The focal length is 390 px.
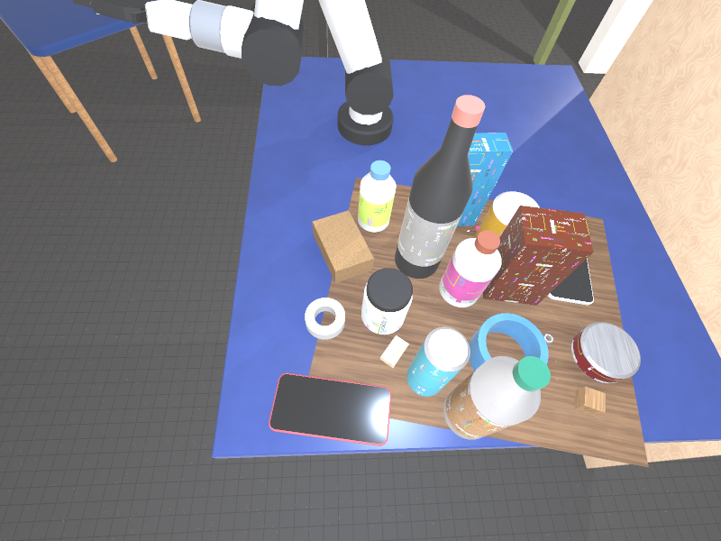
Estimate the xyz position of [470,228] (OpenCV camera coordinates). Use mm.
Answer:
(198, -75, 695)

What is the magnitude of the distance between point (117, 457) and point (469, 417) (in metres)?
1.028

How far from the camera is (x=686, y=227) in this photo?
30.61 inches

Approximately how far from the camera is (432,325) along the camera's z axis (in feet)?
1.957

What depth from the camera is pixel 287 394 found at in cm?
52.6

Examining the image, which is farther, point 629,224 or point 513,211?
point 629,224

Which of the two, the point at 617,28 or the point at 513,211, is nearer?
the point at 513,211

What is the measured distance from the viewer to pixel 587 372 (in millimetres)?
563

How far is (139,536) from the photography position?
3.130ft

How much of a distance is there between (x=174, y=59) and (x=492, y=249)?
1.496m

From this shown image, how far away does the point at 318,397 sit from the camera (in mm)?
526

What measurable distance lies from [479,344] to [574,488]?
0.837 meters

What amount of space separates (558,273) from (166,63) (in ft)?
6.831

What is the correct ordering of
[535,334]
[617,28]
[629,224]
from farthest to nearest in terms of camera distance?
[617,28] → [629,224] → [535,334]

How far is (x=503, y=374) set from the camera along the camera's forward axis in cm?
38.5

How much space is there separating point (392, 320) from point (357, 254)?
0.423ft

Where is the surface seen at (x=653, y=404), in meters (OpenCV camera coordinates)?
(0.421, 0.192, 0.556)

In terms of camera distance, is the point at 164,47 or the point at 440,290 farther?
the point at 164,47

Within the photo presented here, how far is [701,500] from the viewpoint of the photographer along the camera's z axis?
3.490ft

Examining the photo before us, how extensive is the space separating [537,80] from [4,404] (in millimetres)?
1654

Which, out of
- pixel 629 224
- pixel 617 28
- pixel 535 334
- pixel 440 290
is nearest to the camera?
pixel 535 334

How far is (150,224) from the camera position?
4.638 feet

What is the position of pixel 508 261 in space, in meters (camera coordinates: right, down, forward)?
(0.204, -0.012, 0.533)
